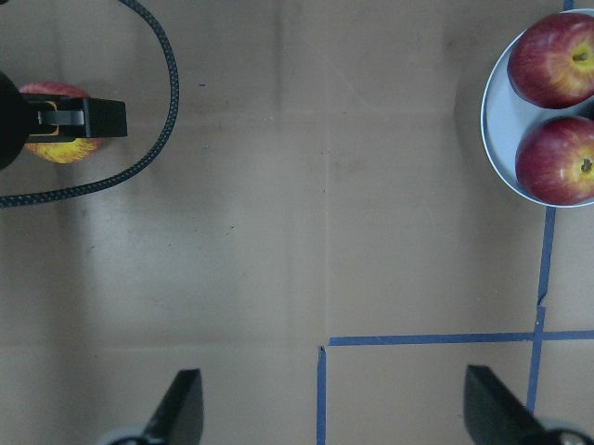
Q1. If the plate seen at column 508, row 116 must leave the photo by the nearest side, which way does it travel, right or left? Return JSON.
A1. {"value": "right"}

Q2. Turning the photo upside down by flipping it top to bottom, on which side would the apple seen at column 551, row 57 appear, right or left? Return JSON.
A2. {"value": "right"}

